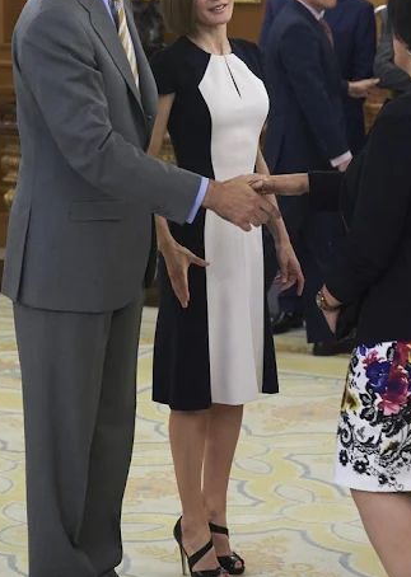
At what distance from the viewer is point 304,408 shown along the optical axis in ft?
33.9

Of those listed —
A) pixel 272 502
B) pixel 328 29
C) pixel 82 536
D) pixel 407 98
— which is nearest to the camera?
pixel 407 98

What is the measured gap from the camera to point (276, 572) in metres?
7.17

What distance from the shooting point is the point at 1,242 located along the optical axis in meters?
18.2

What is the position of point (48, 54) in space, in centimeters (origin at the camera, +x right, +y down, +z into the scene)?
(-37, -56, 563)

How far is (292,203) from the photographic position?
11.9m

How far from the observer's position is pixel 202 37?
6.99m

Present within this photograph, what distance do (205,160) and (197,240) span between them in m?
0.23

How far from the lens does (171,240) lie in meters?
6.68

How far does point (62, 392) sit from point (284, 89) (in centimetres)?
612

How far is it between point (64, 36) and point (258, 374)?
1778 millimetres

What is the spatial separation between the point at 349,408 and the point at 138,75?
1.32 metres

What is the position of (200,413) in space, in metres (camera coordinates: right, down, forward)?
(-0.01, 0.37, 6.98)

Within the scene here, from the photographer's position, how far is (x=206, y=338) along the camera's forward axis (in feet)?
22.6

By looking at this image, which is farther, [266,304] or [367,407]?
[266,304]

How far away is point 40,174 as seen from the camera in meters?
5.83

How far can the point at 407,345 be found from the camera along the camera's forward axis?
5.16 metres

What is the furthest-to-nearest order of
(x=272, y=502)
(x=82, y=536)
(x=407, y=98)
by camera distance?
(x=272, y=502)
(x=82, y=536)
(x=407, y=98)

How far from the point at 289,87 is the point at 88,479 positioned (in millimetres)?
5792

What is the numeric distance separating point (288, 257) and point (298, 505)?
55.5 inches

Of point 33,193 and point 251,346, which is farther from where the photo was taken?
point 251,346

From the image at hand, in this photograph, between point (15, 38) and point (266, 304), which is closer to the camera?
point (15, 38)

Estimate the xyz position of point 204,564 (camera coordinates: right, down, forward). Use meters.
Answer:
(0.00, 0.81, 6.97)
